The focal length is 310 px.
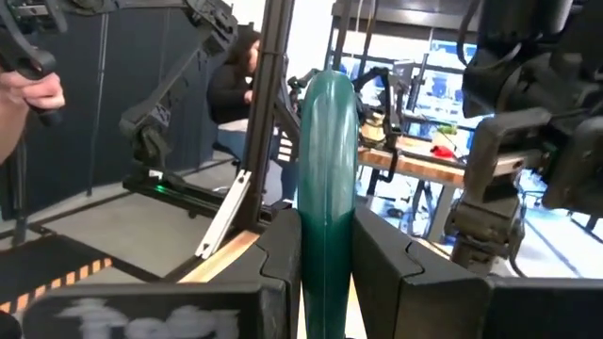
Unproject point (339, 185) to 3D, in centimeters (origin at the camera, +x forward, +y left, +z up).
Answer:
(9.1, -1.2, -0.6)

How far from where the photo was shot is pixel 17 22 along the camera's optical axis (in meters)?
0.38

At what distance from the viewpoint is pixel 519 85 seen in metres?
0.21

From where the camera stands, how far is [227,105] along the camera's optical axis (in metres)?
1.89

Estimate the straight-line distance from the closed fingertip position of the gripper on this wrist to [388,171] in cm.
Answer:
133.1

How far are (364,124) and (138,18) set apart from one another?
68.36 inches

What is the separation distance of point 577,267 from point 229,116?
300.1 cm

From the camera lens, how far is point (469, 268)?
1.423ft

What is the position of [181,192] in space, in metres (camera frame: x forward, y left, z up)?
(0.613, 0.236, -0.052)

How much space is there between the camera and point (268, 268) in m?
0.06

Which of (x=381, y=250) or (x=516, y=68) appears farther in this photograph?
(x=516, y=68)

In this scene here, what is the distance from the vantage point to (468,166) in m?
0.18

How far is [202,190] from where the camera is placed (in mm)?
620

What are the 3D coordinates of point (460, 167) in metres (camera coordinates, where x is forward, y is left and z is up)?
(1.410, -0.740, -0.002)

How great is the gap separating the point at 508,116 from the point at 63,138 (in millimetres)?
2433

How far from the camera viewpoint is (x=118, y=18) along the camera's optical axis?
200.7cm

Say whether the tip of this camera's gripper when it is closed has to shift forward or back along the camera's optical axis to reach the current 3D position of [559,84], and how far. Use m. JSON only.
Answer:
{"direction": "forward", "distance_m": 0.083}

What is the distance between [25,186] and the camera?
6.071ft

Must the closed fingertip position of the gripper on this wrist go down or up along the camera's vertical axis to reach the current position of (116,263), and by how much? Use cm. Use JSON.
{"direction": "down", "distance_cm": 50.4}

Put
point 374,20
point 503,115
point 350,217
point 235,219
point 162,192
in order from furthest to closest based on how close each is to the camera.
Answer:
point 374,20, point 162,192, point 235,219, point 503,115, point 350,217

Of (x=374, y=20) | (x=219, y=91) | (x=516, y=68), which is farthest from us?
(x=374, y=20)

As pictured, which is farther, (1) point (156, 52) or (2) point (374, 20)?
(2) point (374, 20)

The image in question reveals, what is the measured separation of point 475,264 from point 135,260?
1760 millimetres

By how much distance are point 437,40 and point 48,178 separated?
374.6 centimetres

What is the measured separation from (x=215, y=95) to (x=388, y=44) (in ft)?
7.82

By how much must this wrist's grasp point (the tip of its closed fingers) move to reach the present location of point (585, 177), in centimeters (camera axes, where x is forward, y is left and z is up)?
(5.3, -14.2, 1.3)

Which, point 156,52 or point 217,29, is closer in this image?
point 217,29
